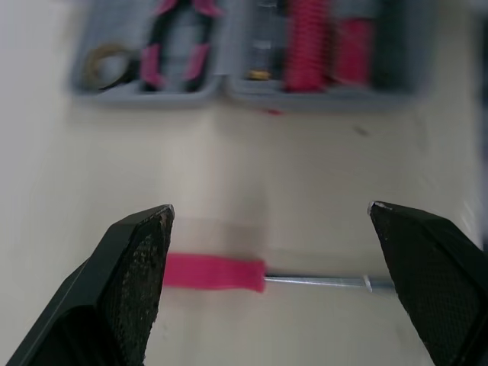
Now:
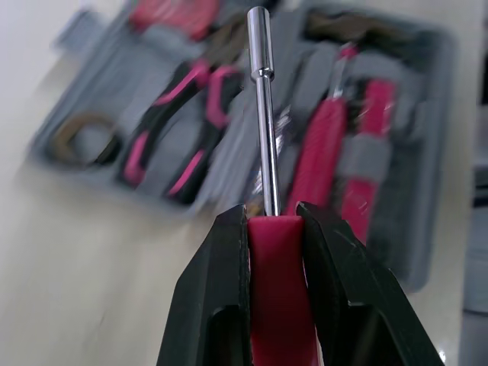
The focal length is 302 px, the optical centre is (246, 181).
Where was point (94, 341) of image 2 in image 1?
hidden
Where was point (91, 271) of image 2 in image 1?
[141, 169]
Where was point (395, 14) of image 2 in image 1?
out of view
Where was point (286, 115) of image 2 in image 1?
out of view
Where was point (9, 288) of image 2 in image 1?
[85, 197]
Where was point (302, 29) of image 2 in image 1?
out of view
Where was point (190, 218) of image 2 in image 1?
[208, 103]
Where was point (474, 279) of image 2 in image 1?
out of view
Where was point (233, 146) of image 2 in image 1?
[230, 30]
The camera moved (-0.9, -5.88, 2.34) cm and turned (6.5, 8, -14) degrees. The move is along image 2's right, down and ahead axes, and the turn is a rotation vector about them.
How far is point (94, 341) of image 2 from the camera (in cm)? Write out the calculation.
In image 1: hidden, so can't triangulate
Estimated depth ≈ 16.0 cm
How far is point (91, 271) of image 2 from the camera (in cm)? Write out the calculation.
In image 1: (141, 169)
Lens distortion: small
With the camera's turn undone = (141, 169) rotated by (-6.5, -8, 14) degrees = (94, 171)
Shift in y = 171 - 271 = -100 px
Pixels from centre = 171 - 181 = -10 px
Depth = (focal length × move down - pixels from centre × move ahead) / shift = (302 × (-5.88) - (-10) × 2.34) / (-100) = (-1775.76 - (-23.4)) / (-100) = -1752.36 / (-100) = 17.5 cm
